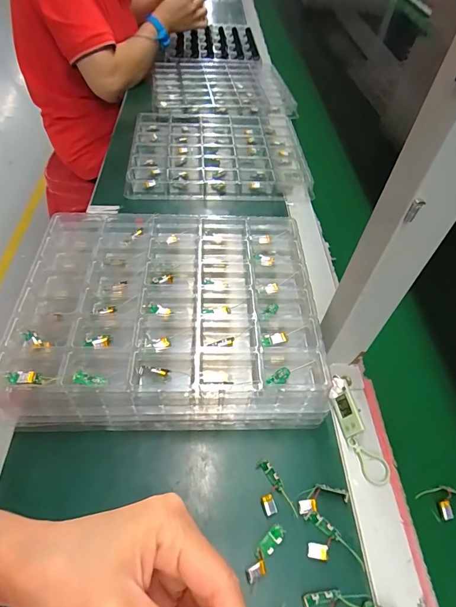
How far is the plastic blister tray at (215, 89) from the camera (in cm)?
83.7
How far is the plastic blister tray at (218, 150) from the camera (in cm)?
67.1
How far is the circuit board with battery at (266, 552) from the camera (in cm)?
29.3
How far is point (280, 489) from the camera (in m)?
0.321
